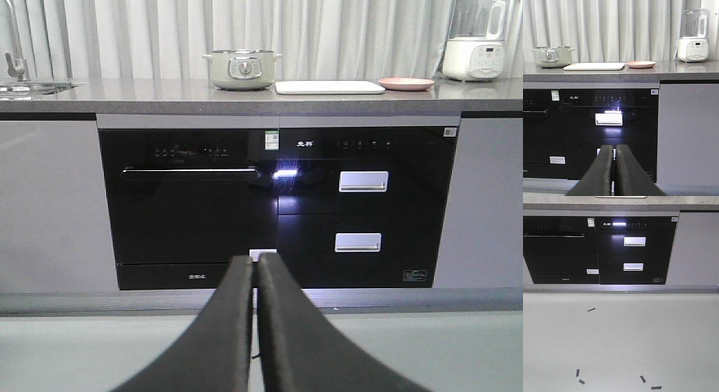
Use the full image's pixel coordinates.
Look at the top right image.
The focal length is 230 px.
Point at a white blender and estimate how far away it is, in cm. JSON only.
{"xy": [693, 37], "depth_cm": 164.4}
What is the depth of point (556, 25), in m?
1.901
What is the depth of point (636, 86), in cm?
133.0
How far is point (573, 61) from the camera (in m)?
1.970
